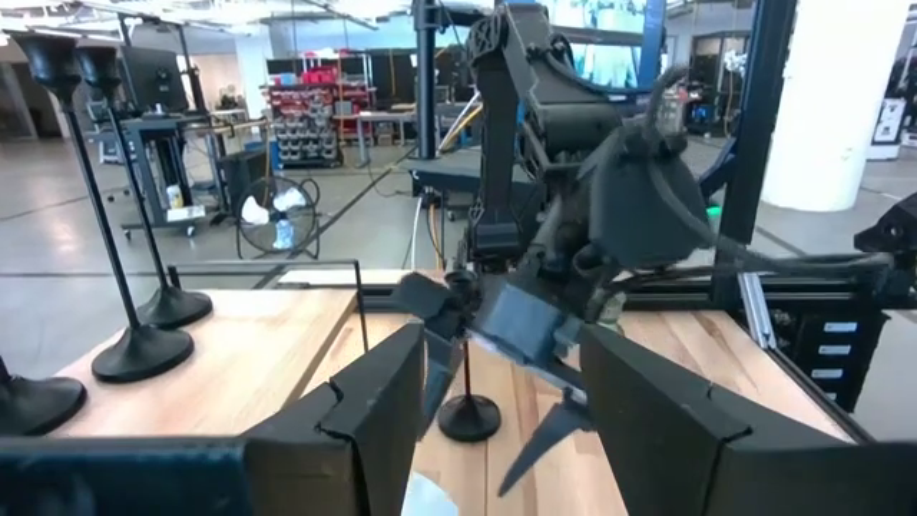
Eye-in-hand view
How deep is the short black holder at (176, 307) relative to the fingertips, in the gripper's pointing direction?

That'd be 28.2 centimeters.

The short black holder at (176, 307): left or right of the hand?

Left.

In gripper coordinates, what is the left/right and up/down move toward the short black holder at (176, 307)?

It's 27.1 centimeters left and 12.6 centimeters down in the gripper's frame.

